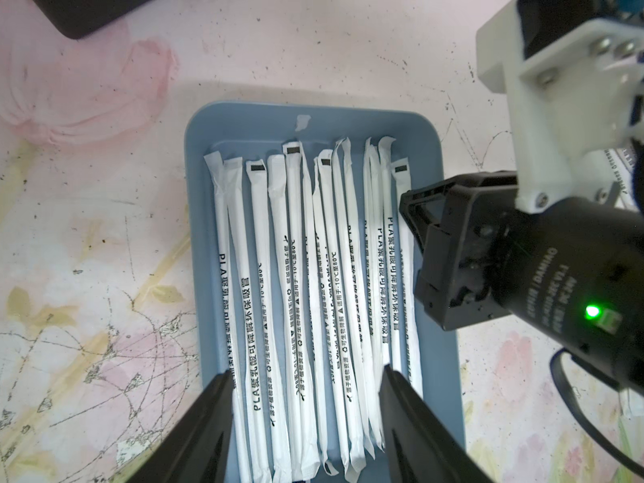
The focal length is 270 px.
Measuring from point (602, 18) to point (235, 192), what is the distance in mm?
191

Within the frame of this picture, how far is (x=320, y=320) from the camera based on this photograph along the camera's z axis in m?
0.214

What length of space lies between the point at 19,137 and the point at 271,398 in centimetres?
23.1

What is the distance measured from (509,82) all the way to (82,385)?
0.286 m

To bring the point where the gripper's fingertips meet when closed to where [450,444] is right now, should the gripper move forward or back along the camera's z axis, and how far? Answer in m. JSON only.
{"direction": "back", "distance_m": 0.029}

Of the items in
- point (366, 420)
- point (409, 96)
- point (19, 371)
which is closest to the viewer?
point (19, 371)

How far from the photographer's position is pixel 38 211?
0.529 feet

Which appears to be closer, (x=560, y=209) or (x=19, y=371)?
(x=560, y=209)

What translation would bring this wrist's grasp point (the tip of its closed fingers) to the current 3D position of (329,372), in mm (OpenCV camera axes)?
(10, 48, 121)

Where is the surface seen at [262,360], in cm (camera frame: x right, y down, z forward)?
(-4.5, 8.2, 19.9)

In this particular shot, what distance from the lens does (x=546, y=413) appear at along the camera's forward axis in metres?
0.303

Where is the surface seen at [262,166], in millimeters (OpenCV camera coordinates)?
(-45, -53, 201)

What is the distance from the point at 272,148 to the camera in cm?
20.7

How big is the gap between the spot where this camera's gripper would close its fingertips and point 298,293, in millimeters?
110

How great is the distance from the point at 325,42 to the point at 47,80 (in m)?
0.202

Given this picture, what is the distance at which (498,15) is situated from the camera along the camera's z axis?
5.16 inches

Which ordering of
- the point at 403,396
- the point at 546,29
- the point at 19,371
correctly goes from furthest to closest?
the point at 19,371 → the point at 546,29 → the point at 403,396

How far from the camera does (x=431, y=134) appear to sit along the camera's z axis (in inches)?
8.52

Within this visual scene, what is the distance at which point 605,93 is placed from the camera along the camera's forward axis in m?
0.106

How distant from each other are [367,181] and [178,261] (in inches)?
6.22

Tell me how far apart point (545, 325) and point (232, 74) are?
0.240m

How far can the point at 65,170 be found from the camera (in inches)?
6.55

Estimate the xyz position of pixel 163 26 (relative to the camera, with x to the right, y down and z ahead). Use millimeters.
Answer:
(-115, -146, 188)

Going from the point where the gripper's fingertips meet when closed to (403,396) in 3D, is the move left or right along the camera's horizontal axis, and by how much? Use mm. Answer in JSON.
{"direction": "right", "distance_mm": 29}

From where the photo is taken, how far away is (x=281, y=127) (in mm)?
194

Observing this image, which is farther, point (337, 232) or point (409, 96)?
point (409, 96)

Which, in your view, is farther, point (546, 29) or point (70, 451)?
point (70, 451)
